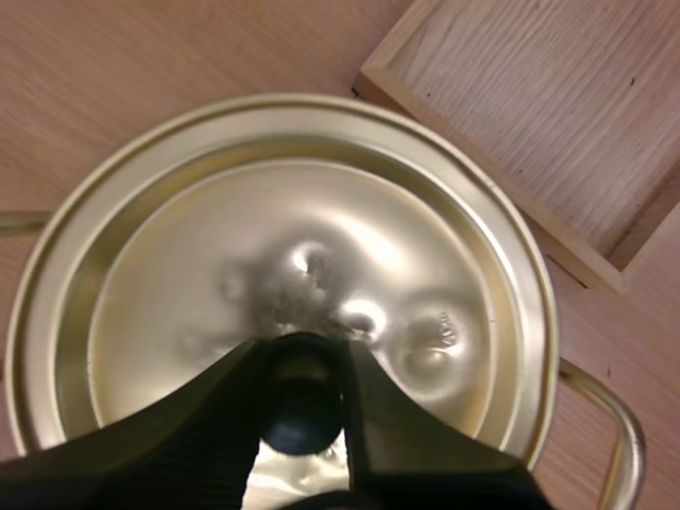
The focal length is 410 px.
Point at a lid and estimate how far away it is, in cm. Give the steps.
Position in the image: (266, 217)
Endpoints: (27, 270), (548, 283)
Size in pixels = √((548 - 27)² + (283 - 270)²) = 521 px
Physical size ≈ 15.4 cm
Distance from the camera = focal length · physical size / size in pixels = 410 · 15.4 / 521 = 12.1 cm
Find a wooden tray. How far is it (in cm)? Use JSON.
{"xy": [556, 92], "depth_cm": 19.8}
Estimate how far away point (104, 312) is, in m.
0.12
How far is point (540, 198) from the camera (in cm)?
20.1
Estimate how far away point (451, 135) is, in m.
0.18
